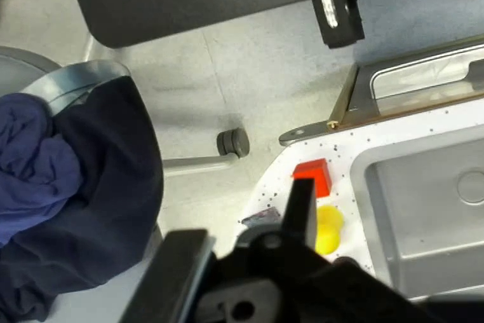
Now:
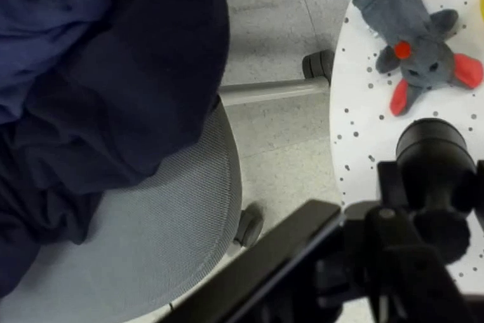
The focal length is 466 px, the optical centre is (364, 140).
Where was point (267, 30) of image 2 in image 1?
[186, 108]
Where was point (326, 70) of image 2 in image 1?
[236, 147]
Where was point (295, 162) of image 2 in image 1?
[210, 213]
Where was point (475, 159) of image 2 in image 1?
hidden
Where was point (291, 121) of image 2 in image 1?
[207, 181]
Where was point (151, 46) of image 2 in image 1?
[113, 211]
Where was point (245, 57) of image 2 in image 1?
[168, 128]
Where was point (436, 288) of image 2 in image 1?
on the gripper
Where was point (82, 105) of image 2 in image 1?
[60, 243]
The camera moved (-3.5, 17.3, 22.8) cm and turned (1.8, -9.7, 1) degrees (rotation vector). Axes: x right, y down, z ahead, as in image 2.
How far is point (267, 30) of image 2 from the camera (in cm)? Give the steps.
Same point in image 1: (186, 108)
Lens distortion: small
Corrected for the turn = (186, 108) rotated by (-1.8, 9.7, -1) degrees = (272, 126)
Disparity in y = 126 − 30 = 96 px
Pixels from centre = 126 − 140 = -14 px
Depth = (focal length × move down − pixels from centre × move ahead) / disparity = (466 × 17.3 − (-14) × 22.8) / 96 = (8061.8 − (-319.2)) / 96 = 8381 / 96 = 87.3 cm
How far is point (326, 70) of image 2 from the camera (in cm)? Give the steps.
Same point in image 1: (236, 147)
Lens distortion: small
Corrected for the turn = (236, 147) rotated by (-1.8, 9.7, -1) degrees = (318, 163)
Disparity in y = 163 − 70 = 93 px
Pixels from centre = 163 − 140 = 23 px
Depth = (focal length × move down − pixels from centre × move ahead) / disparity = (466 × 17.3 − 23 × 22.8) / 93 = (8061.8 − 524.4) / 93 = 7537.4 / 93 = 81.0 cm
